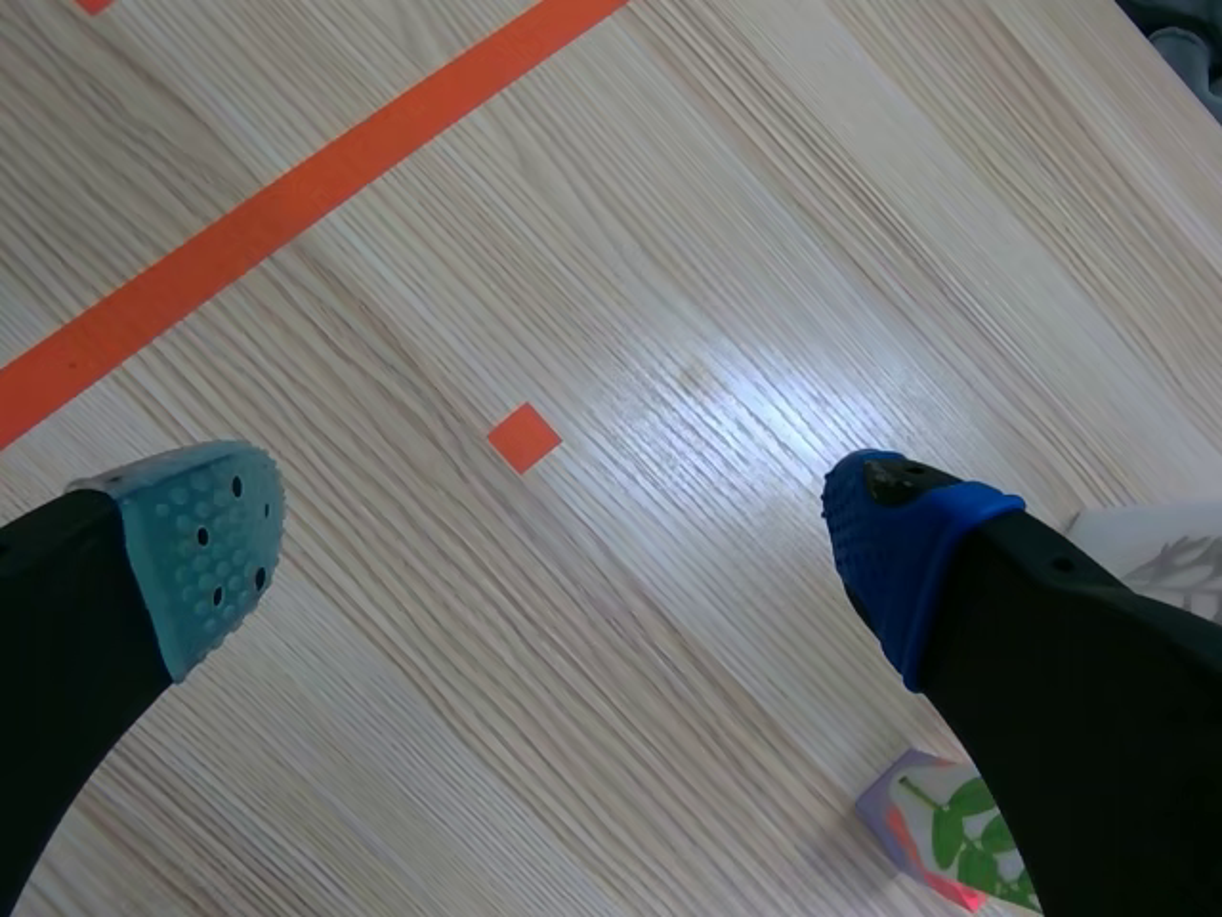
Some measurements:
Query: Output the position of the small orange-red square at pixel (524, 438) relative to the camera: x, y, z in inches, axes x right, y down, z forward.
Result: (-1.4, -0.2, 10.6)
Query: With the camera at the origin and axes x right, y down, z forward, what are the coordinates of the green leaf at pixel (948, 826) in inches?
Result: (4.2, 4.8, 9.5)
